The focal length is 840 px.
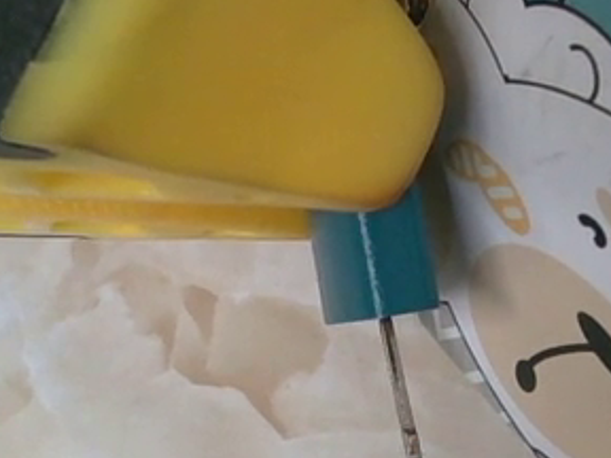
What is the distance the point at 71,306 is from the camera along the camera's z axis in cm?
21.6

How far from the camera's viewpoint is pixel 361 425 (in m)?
0.182

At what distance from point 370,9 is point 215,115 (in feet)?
0.062

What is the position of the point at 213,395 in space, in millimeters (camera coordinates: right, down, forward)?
(-21, 38, 195)

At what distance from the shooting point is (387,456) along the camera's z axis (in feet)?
0.581

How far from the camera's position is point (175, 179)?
6.8cm

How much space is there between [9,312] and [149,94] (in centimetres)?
17.2

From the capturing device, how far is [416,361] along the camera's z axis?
0.185m

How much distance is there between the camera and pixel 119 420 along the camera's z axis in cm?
19.8

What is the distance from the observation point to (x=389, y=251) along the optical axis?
0.294 ft

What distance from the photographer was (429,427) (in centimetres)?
17.7

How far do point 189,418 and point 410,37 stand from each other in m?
0.134

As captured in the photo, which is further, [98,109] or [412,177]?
[412,177]

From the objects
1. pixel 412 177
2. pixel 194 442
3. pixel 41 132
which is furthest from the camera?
pixel 194 442

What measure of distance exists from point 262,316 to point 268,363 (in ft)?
0.039

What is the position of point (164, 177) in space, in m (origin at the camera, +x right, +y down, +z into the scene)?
(-0.011, -0.004, 0.067)

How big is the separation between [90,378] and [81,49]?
15.8 cm

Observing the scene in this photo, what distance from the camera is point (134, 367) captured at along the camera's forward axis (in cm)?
20.4

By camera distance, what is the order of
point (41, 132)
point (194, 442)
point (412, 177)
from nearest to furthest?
point (41, 132)
point (412, 177)
point (194, 442)

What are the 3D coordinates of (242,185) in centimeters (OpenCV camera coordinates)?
(-0.5, -0.4, 7.2)

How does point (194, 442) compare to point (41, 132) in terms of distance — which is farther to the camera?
point (194, 442)
